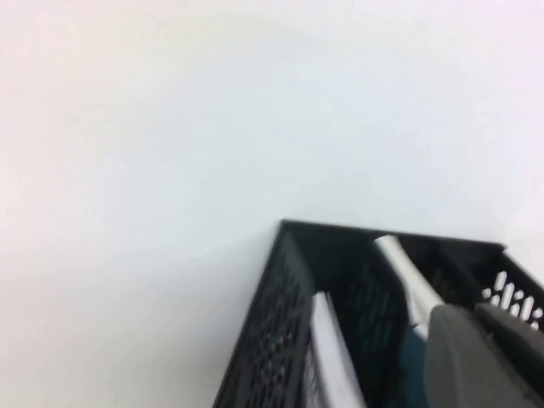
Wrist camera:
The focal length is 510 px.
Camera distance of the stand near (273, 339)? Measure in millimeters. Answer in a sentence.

The stand near (273, 339) has a depth from the camera of 426 millimeters.

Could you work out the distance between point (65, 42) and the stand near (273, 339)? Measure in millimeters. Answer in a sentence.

The vector from point (65, 42) to the stand near (273, 339) has a length of 270 millimeters.

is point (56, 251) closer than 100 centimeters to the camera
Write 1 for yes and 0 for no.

1

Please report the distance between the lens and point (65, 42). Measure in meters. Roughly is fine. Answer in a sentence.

The range from the camera to point (65, 42) is 0.34 meters.

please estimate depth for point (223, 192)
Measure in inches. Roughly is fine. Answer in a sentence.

The range from the camera to point (223, 192) is 17 inches.

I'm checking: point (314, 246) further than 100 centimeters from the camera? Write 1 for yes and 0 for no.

0

